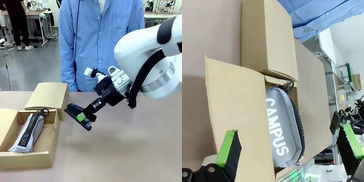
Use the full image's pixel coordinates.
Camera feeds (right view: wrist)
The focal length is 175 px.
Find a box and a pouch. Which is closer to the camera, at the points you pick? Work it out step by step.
Box: at (229, 108), depth: about 24.4 cm
Pouch: at (281, 130), depth: about 40.4 cm
Comparison: 24.4 < 40.4
Answer: box
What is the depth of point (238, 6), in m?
0.477
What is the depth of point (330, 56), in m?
1.655
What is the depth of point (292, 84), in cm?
50.7
